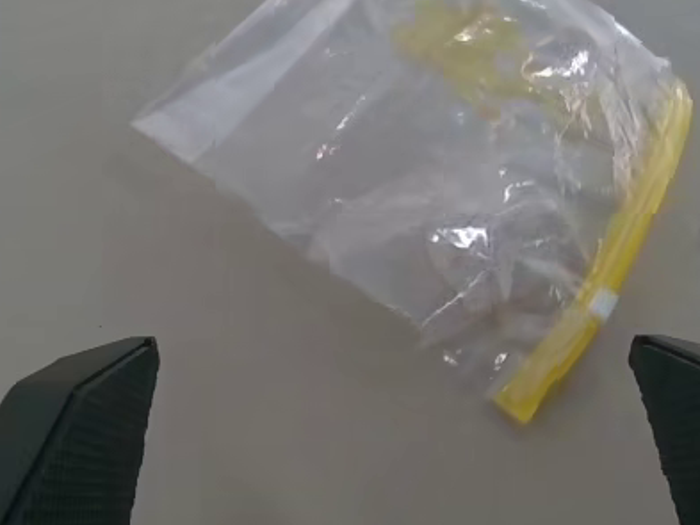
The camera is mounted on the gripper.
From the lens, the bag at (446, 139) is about 0.258 metres away.
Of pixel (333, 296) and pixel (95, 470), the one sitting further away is pixel (333, 296).
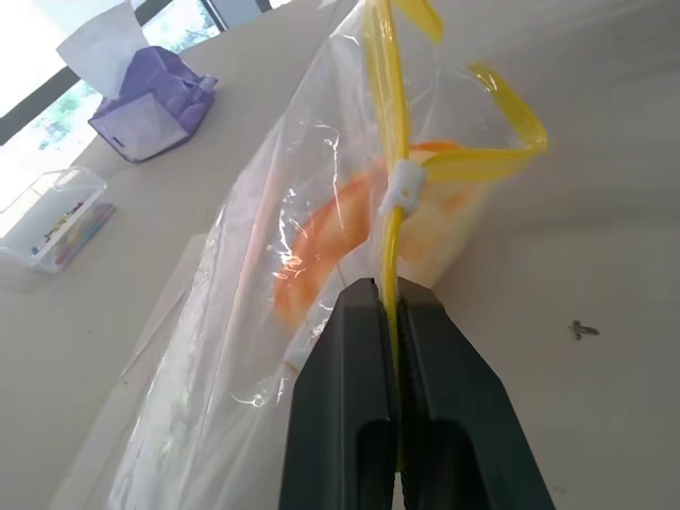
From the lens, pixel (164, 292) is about 0.278 metres away.
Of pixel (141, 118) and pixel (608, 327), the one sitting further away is pixel (141, 118).
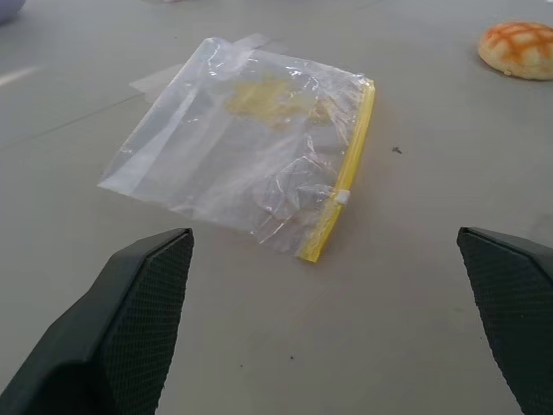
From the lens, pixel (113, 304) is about 0.064 metres away.
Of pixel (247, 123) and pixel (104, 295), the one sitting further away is pixel (247, 123).
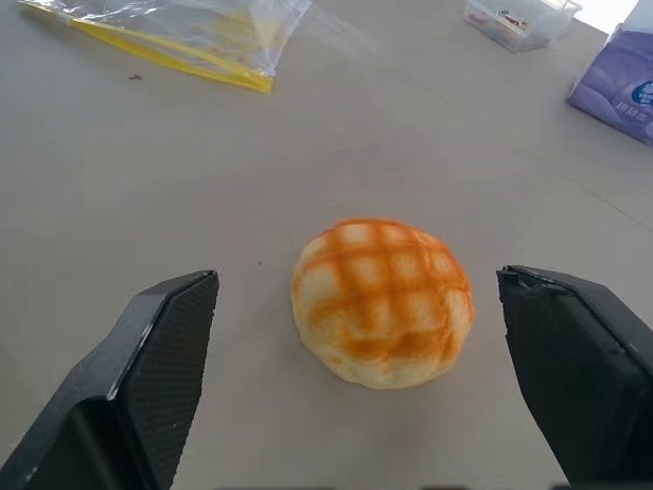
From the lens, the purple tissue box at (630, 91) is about 0.389 metres away.
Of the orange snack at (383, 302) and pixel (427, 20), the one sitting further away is pixel (427, 20).
